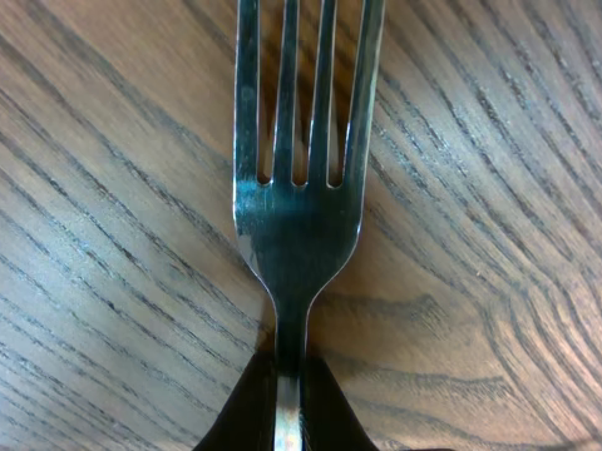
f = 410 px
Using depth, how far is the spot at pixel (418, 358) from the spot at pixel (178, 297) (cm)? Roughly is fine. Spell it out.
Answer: six centimetres
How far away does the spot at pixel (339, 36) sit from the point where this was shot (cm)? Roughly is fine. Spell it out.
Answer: seven centimetres
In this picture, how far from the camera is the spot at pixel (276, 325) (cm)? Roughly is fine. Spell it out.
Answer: nine centimetres
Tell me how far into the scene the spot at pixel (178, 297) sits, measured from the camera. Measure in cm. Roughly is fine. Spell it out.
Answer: nine centimetres
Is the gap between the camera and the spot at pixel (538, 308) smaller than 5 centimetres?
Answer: no
